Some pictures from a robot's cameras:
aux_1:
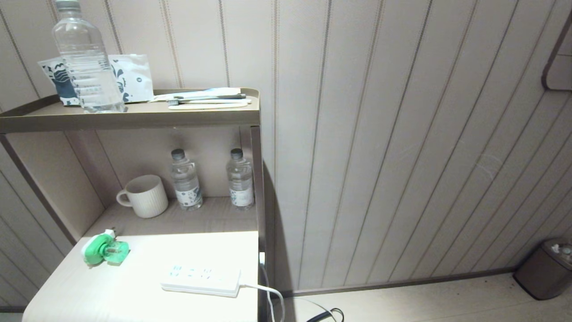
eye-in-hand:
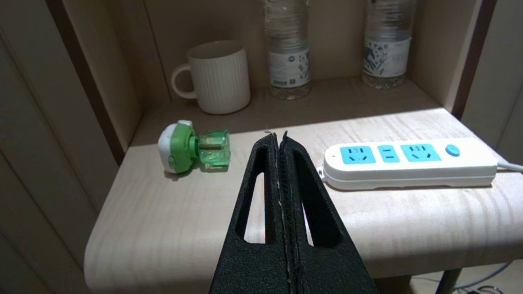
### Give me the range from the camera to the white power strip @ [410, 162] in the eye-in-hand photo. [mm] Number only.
336

